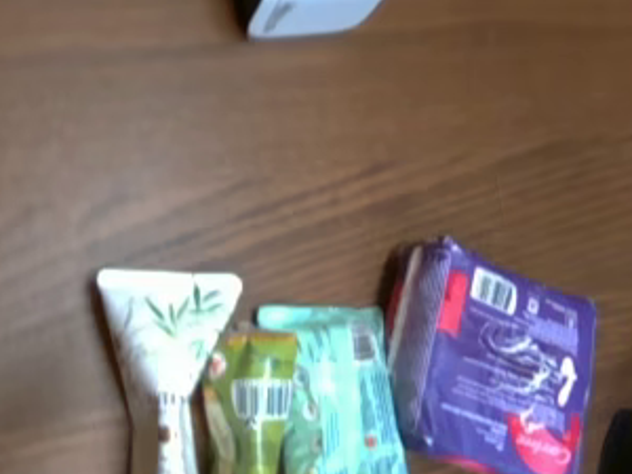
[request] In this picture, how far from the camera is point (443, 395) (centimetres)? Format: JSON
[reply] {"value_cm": 40.2}
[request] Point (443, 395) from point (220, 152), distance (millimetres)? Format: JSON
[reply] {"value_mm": 194}
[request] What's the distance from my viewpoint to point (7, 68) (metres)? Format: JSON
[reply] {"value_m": 0.371}
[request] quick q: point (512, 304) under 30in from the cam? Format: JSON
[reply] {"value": true}
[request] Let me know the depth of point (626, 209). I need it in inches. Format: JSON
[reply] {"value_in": 22.6}
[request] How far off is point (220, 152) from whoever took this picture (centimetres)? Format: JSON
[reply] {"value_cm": 42.4}
